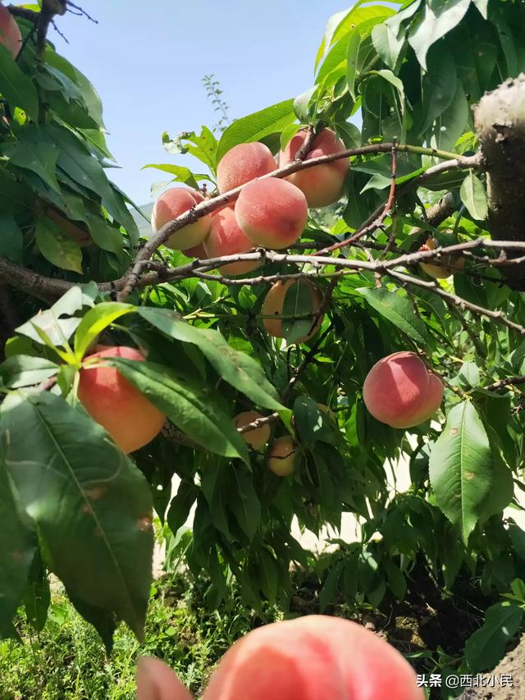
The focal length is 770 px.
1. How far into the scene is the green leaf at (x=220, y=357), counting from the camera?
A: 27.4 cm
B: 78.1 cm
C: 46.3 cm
C
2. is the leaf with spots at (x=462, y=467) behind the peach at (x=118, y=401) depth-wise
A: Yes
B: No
A
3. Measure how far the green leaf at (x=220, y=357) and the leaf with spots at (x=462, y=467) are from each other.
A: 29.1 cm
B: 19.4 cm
A
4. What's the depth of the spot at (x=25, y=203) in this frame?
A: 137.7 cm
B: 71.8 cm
B
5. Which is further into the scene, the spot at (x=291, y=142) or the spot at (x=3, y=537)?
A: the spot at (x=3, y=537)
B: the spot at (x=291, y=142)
B
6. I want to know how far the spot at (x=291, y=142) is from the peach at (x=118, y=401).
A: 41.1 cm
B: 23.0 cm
A
